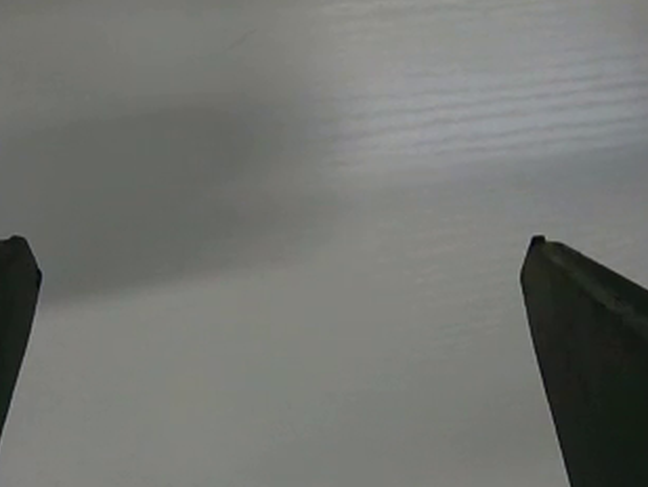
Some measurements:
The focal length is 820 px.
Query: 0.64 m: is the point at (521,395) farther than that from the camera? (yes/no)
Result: No
